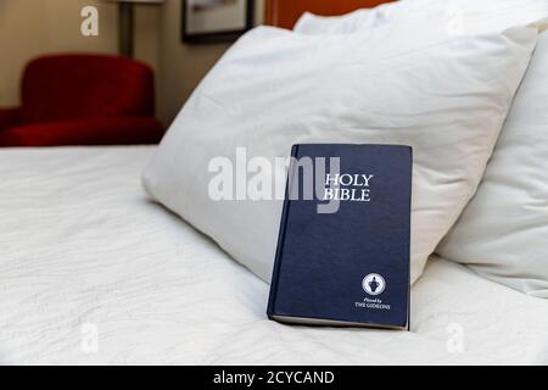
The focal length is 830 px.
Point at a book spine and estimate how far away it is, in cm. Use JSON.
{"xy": [281, 235], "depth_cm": 101.1}
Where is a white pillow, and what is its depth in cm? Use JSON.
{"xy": [340, 110], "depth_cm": 109.7}
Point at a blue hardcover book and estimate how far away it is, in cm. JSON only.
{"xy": [345, 237], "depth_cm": 99.0}
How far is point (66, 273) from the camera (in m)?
1.05
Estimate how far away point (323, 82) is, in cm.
114.4
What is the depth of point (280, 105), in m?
1.17
